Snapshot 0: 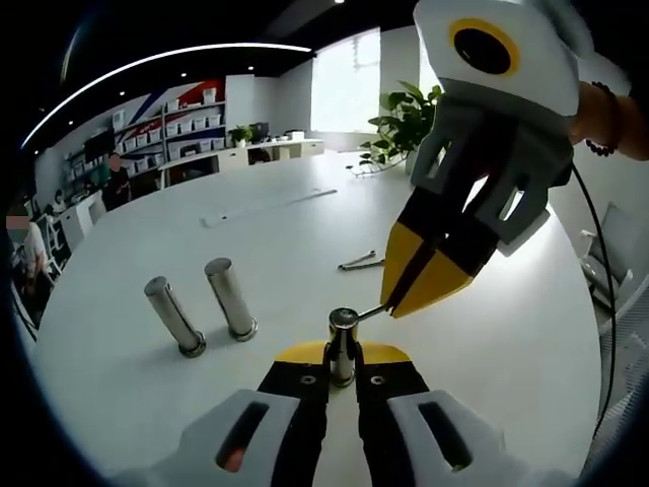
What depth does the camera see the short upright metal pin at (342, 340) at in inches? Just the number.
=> 3.8
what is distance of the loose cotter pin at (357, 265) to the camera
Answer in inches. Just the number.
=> 9.3
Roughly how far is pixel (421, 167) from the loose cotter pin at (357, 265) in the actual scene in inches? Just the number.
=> 5.9
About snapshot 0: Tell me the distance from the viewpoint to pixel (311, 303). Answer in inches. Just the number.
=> 7.3
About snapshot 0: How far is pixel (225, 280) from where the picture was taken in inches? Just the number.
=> 4.8
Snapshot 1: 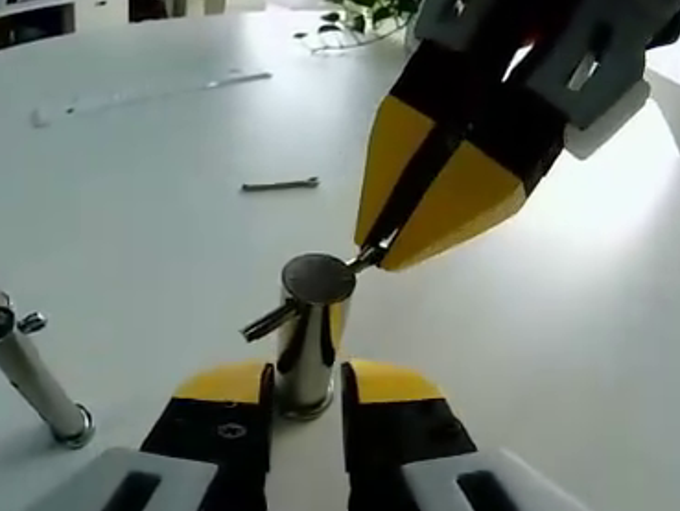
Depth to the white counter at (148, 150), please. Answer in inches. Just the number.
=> 10.5
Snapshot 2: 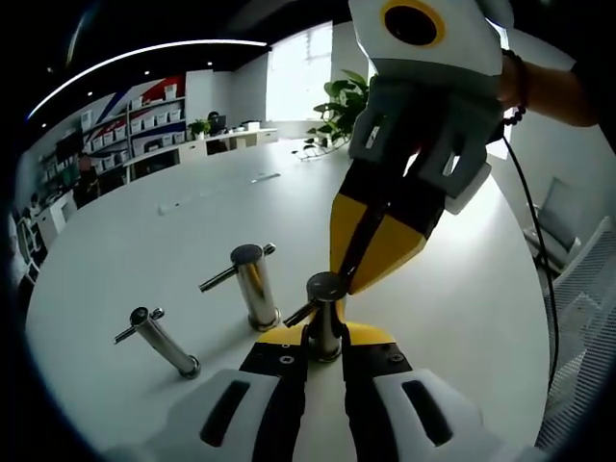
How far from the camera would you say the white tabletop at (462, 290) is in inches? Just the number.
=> 6.6
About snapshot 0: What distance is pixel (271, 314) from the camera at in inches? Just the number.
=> 6.8
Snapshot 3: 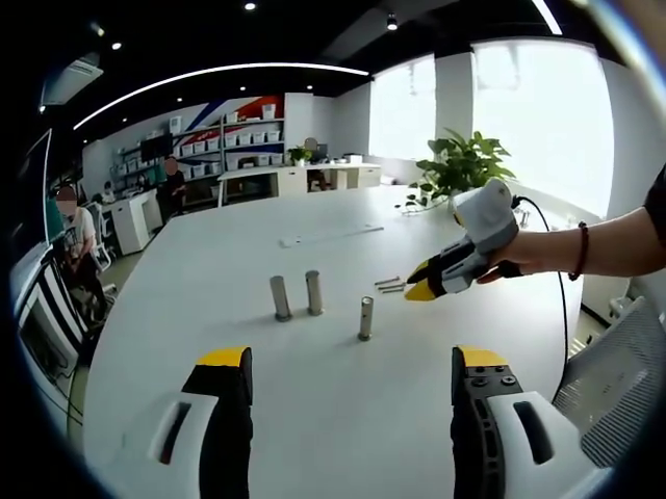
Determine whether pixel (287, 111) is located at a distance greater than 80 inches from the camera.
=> Yes
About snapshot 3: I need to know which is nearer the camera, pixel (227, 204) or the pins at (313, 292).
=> pins at (313, 292)
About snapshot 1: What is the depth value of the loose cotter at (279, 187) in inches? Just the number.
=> 9.9
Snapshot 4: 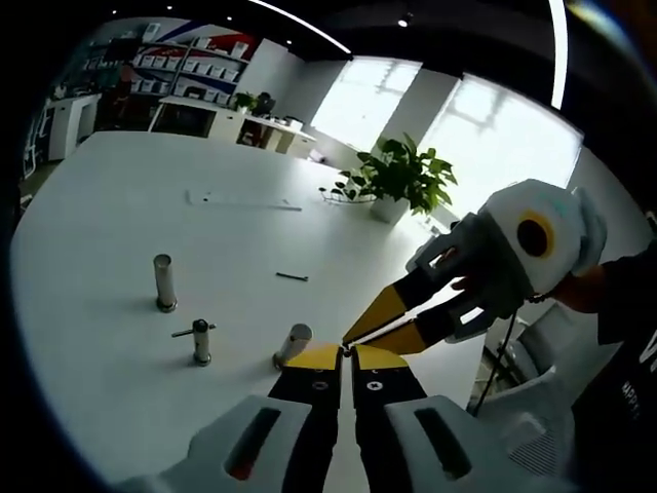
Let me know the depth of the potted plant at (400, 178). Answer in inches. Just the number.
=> 29.3
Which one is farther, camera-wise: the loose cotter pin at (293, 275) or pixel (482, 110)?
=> pixel (482, 110)
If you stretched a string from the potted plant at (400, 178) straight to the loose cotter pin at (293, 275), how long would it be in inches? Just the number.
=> 23.1
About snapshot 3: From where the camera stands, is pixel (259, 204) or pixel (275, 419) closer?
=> pixel (275, 419)
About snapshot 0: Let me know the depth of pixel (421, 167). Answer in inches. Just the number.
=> 4.0
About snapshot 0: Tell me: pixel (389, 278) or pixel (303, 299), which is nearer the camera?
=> pixel (389, 278)
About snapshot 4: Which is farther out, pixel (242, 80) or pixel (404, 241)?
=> pixel (242, 80)
